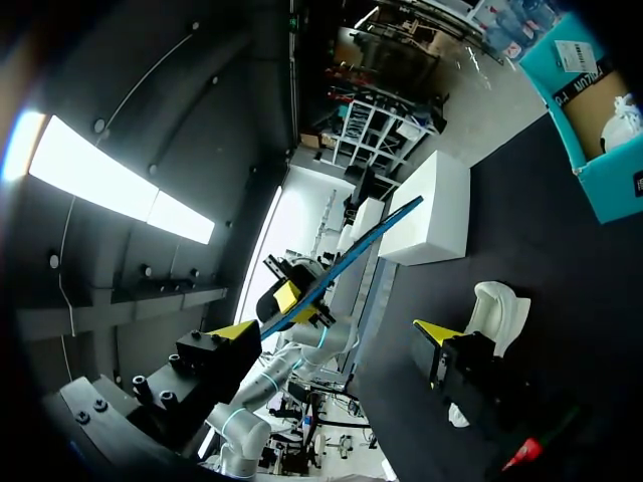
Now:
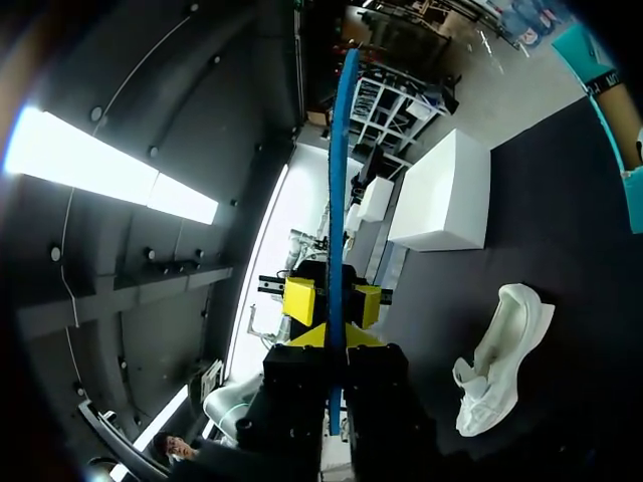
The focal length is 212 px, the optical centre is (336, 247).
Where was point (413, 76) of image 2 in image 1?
[402, 97]
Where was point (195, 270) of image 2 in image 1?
[190, 289]
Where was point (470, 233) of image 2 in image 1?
[452, 243]
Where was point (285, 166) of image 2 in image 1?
[279, 188]
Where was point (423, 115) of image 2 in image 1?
[413, 136]
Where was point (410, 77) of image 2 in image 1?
[400, 99]
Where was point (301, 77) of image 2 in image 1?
[295, 100]
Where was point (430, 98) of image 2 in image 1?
[419, 119]
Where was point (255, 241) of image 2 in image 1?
[250, 262]
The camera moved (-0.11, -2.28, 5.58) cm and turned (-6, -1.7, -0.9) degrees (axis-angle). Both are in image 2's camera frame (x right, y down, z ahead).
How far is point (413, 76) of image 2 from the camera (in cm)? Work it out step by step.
In image 1: (402, 97)
Lens distortion: too large to triangulate
Depth ≈ 228.1 cm
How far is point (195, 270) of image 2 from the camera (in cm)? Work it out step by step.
In image 1: (190, 289)
Lens distortion: too large to triangulate
Depth ≈ 305.1 cm
